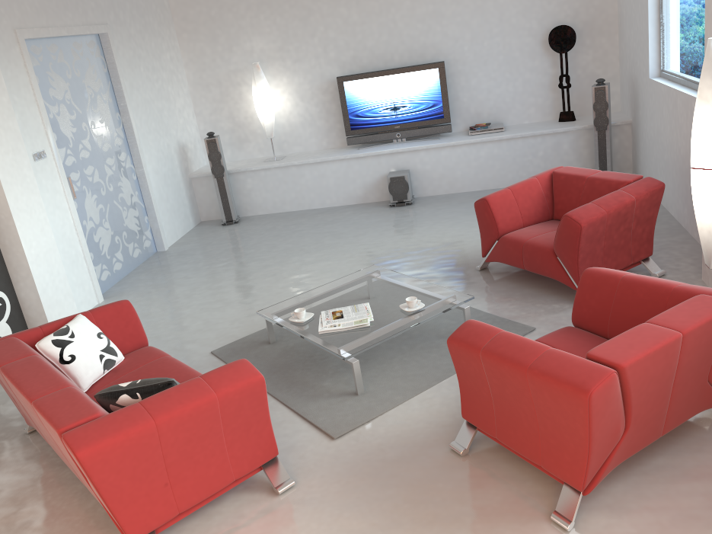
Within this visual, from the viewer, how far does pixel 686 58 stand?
5.89 meters

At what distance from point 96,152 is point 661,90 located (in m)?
5.62

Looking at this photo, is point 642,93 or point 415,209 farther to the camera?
point 415,209

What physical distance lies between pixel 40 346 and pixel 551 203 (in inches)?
158

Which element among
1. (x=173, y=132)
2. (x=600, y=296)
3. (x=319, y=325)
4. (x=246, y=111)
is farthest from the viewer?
(x=246, y=111)

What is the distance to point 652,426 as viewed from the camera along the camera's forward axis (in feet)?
9.86

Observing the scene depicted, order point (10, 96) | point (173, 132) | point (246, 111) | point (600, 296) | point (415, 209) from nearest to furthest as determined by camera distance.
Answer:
point (600, 296) < point (10, 96) < point (415, 209) < point (173, 132) < point (246, 111)

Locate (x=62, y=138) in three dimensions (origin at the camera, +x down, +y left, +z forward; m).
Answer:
(-1.22, 2.78, 6.43)

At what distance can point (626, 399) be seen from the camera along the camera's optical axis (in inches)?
110

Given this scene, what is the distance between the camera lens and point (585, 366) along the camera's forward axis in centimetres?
272

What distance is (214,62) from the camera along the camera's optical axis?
8.89 m

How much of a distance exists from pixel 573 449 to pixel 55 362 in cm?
291

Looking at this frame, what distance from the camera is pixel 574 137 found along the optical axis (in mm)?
7927

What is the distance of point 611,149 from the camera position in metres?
7.64

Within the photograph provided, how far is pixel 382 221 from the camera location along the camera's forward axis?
773 centimetres

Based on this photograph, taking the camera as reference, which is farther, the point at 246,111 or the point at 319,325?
the point at 246,111

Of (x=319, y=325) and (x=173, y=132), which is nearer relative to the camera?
(x=319, y=325)

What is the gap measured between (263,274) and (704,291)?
14.1 ft

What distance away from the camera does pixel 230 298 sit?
6170mm

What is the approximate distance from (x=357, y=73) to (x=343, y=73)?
19 cm

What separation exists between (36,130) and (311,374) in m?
3.43

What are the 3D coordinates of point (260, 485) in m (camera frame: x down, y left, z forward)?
(1.13, 0.49, 3.52)

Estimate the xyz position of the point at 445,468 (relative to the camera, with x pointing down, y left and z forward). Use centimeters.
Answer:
(101, -45, 341)
